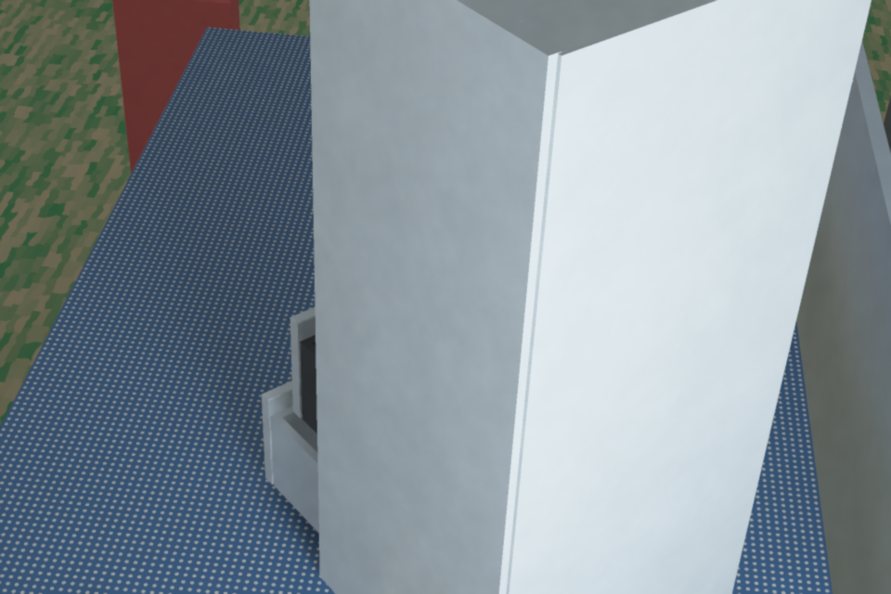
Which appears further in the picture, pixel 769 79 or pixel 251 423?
pixel 251 423

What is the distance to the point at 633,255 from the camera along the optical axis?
1017 millimetres

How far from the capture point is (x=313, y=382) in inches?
52.70

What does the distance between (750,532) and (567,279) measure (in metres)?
0.615

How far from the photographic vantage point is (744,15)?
95.6 cm

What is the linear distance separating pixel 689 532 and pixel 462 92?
52.6cm

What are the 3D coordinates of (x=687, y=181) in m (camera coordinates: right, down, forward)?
(0.166, -0.079, 1.012)

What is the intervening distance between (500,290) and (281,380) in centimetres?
70.6

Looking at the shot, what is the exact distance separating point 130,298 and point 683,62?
0.987 meters

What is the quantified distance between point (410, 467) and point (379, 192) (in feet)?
0.799

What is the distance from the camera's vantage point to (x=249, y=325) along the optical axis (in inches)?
68.08

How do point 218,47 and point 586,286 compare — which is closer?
point 586,286

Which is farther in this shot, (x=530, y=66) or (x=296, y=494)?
(x=296, y=494)

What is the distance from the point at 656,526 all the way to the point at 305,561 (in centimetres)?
37.5

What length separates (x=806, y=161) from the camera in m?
1.098

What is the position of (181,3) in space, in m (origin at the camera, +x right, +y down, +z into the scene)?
(-0.470, -0.523, 2.623)

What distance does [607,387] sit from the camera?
1084mm

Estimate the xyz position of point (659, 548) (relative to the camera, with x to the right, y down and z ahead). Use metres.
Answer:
(0.185, 0.218, 1.273)

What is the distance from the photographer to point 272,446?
57.84 inches

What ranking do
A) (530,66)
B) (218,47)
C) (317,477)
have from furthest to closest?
1. (218,47)
2. (317,477)
3. (530,66)

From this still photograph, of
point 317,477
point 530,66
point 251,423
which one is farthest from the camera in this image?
point 251,423

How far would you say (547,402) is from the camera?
1.043 m

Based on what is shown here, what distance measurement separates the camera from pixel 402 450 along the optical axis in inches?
46.90
